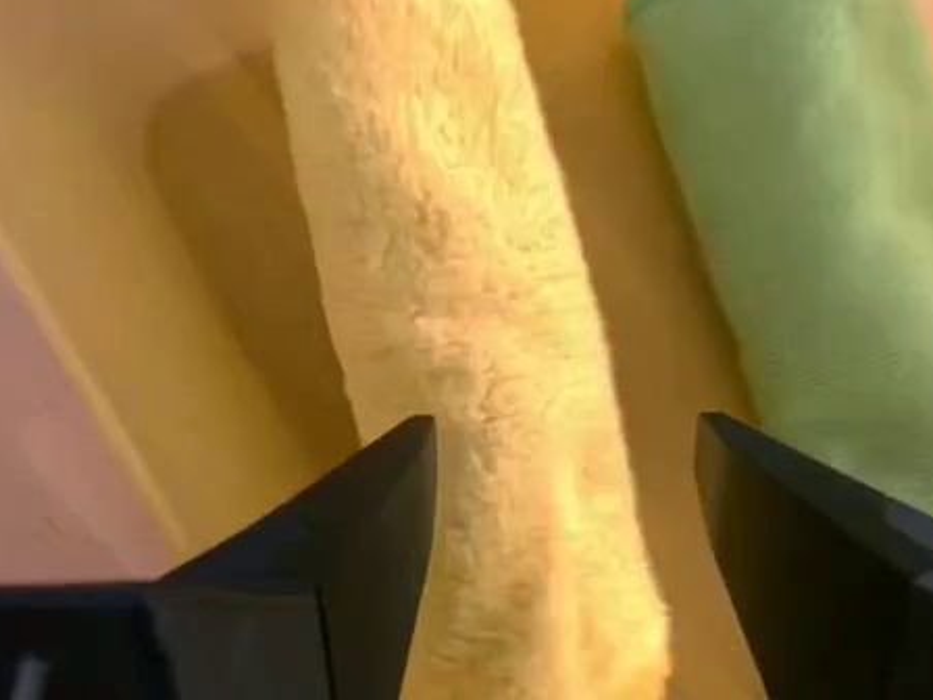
Can you confirm the basket at (30, 223) lies to the right of the end effector?

No.

Can you confirm the rolled yellow towel at (459, 305) lies to the right of the end effector?

No.

remaining fingertip advance to the rolled yellow towel at (459, 305)?

1.4 centimetres.

tcp to the basket at (30, 223) along the approach axis, how far

3.6 centimetres.

